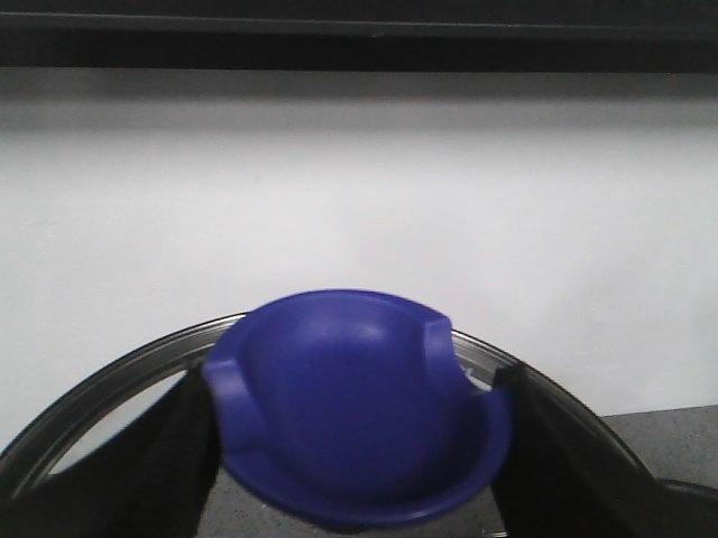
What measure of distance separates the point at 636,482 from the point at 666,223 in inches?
15.24

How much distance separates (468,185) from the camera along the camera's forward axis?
1.216 ft

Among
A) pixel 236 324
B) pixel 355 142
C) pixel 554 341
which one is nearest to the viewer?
pixel 236 324

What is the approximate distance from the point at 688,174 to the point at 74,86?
400mm

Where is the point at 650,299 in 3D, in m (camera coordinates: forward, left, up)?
(0.438, -0.228, -0.042)

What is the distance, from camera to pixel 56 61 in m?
0.245

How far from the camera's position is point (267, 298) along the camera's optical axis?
0.381m

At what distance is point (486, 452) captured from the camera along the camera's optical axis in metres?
0.097

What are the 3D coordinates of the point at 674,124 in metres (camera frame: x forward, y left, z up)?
(0.378, -0.213, 0.082)

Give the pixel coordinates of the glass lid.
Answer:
(101,386)

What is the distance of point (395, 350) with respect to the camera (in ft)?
0.410

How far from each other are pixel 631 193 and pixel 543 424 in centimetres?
35.2

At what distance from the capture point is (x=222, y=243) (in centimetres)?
35.8

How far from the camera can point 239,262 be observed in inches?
14.40

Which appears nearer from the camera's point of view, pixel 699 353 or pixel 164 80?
pixel 164 80

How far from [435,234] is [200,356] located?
0.230 metres

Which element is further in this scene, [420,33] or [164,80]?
[164,80]

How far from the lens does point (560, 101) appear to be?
35.8 centimetres
